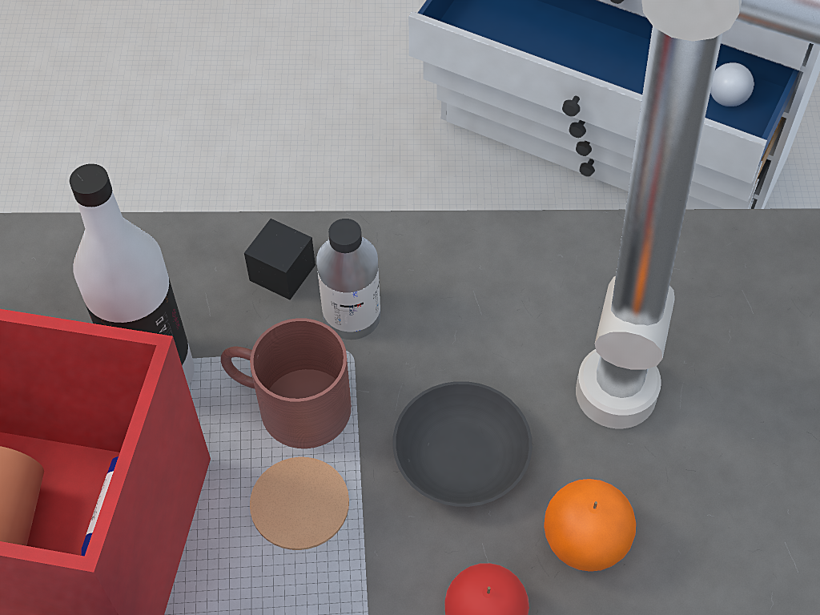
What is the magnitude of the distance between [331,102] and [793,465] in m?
1.444

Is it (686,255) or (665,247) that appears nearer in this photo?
(665,247)

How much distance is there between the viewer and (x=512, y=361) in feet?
4.140

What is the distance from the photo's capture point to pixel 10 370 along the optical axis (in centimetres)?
110.3

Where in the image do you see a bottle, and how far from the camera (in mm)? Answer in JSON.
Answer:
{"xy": [349, 281], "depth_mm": 1192}

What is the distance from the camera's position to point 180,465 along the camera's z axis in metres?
1.103

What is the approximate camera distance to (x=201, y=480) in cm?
118.2

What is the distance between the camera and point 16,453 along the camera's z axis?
1.126 m

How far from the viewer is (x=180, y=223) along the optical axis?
1.356 metres

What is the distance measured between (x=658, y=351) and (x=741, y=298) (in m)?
0.240

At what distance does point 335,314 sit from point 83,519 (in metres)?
0.301

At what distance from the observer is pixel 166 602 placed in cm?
112.4

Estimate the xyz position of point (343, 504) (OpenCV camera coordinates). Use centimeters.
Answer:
(-6.1, 18.0, 117.5)

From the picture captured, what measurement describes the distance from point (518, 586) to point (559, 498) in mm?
87

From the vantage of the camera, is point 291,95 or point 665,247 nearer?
point 665,247

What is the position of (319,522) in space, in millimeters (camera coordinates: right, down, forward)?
(-82, 195, 1166)

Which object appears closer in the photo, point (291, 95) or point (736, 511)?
point (736, 511)

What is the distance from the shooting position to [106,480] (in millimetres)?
1152
